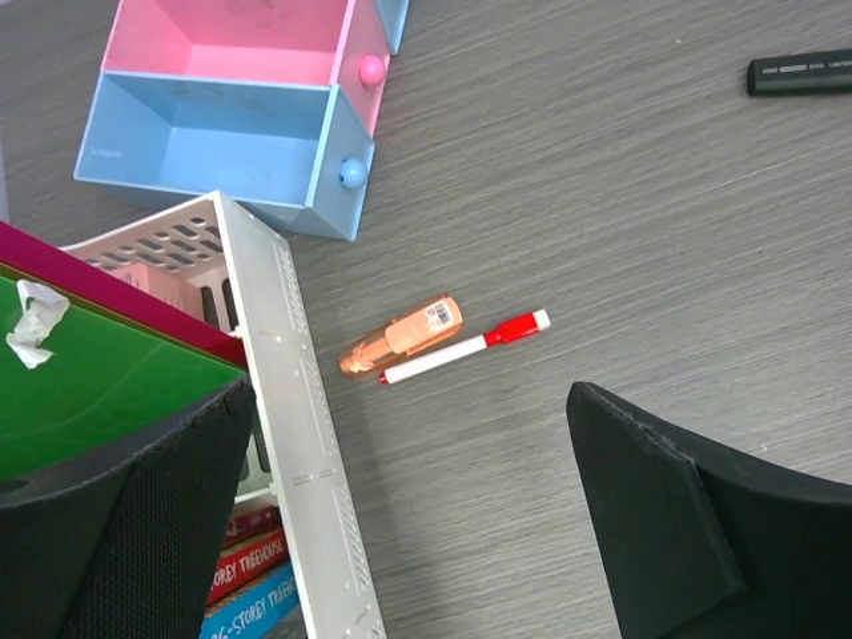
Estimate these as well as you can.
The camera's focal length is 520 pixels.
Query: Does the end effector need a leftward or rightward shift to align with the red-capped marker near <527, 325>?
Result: Right.
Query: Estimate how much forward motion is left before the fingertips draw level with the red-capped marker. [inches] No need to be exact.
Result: Roughly 5in.
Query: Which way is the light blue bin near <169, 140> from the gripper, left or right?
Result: Left.
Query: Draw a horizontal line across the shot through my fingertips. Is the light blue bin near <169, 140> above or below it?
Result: Above.
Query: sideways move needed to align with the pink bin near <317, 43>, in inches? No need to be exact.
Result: Left 3in.
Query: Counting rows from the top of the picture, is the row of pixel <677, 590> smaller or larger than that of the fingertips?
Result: Larger.
